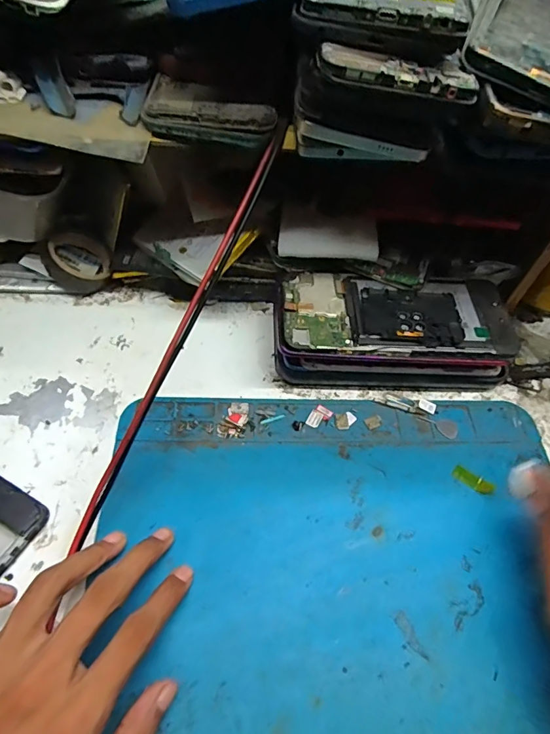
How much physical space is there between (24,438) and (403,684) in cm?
26.8

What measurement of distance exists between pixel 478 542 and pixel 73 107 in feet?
1.138

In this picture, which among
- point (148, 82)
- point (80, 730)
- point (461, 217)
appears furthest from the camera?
point (461, 217)

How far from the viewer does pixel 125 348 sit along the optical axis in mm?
344

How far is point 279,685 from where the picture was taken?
0.744 feet

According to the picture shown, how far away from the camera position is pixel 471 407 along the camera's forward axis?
33.1 cm

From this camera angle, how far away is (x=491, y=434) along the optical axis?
31.8 cm

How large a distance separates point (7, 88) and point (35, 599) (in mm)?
270

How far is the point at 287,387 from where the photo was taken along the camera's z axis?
331 mm

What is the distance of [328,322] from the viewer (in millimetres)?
301

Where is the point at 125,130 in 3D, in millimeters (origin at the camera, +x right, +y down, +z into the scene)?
(-83, -131, 246)

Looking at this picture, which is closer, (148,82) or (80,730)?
(80,730)

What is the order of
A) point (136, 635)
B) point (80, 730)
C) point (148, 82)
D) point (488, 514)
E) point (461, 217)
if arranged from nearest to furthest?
1. point (80, 730)
2. point (136, 635)
3. point (148, 82)
4. point (488, 514)
5. point (461, 217)

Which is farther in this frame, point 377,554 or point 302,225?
point 302,225

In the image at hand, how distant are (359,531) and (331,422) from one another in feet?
0.248

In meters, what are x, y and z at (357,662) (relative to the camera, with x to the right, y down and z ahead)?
(0.043, 0.156, 0.234)

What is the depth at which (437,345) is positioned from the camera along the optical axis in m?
0.293

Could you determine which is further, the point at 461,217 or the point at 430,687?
the point at 461,217

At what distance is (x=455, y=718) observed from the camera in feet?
0.732

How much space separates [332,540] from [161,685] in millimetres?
116

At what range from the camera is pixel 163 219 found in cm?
34.5

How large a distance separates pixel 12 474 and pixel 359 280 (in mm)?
267

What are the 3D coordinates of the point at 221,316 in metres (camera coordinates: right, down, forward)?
(-0.044, -0.041, 0.364)
